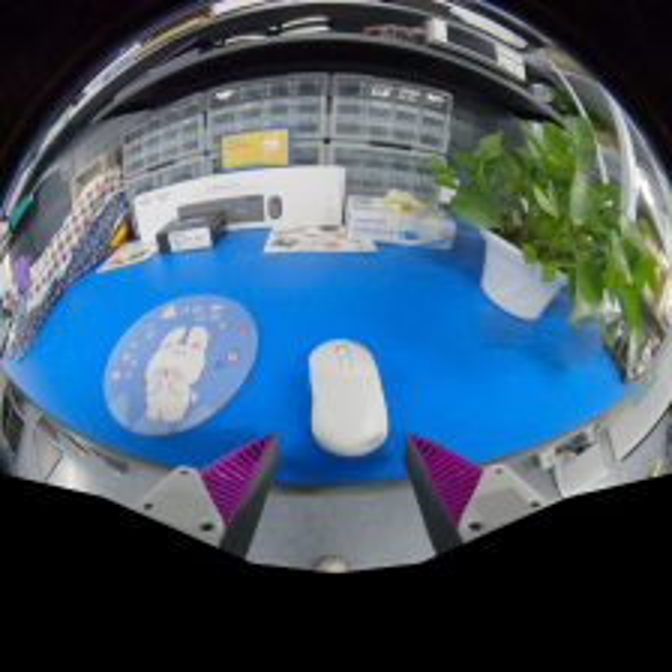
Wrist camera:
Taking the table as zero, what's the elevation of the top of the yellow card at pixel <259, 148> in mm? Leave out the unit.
216
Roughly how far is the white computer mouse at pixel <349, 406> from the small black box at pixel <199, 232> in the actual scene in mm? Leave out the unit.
450
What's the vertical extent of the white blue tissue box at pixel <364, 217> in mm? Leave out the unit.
67
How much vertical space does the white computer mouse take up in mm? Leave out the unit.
30
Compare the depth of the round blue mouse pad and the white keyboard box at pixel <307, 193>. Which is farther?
white keyboard box
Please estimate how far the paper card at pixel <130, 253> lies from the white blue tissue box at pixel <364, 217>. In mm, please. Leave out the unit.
578
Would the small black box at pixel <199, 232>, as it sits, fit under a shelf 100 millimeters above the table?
yep
